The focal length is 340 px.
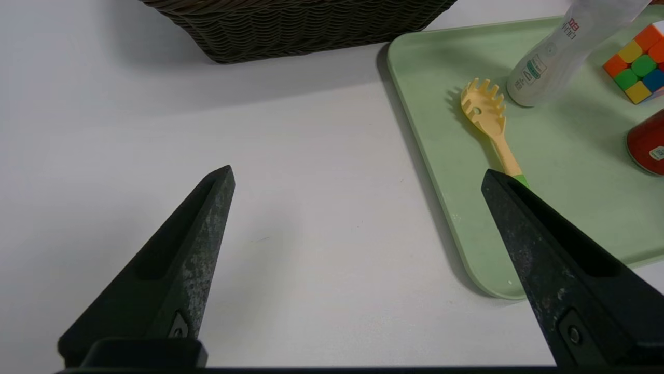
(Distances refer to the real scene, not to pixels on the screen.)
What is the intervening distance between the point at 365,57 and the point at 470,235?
202 millimetres

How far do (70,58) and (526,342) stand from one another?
0.46 metres

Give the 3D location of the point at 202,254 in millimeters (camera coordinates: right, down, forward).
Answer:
(-35, 18, 91)

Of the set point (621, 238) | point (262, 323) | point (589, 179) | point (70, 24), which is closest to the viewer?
point (262, 323)

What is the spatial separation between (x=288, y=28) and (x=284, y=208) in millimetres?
153

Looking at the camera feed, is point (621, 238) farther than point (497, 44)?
No

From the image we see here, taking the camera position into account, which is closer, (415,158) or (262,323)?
(262,323)

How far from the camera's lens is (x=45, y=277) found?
23.7 centimetres

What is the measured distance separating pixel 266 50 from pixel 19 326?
28.3cm

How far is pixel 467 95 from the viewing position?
1.046ft

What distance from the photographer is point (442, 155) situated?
0.992 ft

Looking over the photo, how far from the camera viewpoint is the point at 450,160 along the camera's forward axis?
301mm

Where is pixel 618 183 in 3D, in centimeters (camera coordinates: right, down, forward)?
(26.7, -0.5, 30.8)

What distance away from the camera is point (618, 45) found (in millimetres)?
380

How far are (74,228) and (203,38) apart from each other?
0.600 feet

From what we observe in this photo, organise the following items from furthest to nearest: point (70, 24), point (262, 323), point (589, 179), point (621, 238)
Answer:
point (70, 24), point (589, 179), point (621, 238), point (262, 323)

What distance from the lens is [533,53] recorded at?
297mm

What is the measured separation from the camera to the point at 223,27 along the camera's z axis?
0.26 m

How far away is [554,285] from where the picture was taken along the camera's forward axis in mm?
83

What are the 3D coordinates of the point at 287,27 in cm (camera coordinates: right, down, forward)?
(-3.7, -13.7, 28.3)

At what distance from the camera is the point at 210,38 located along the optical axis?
0.899 feet

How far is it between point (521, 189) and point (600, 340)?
0.160ft

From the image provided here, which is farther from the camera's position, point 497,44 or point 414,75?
point 497,44
